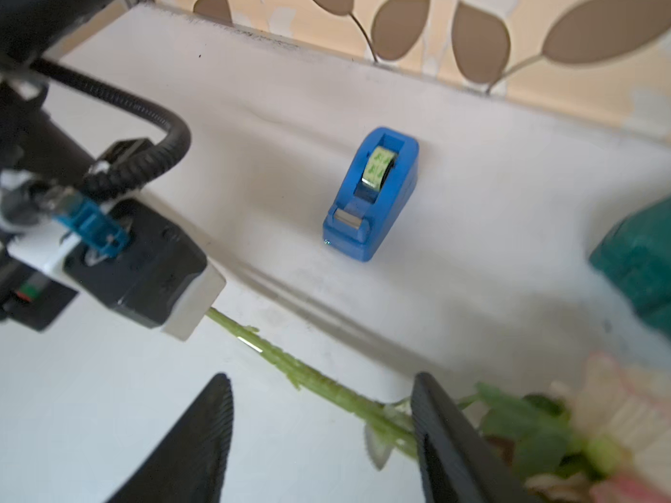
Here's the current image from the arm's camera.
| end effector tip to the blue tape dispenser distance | 21.4cm |
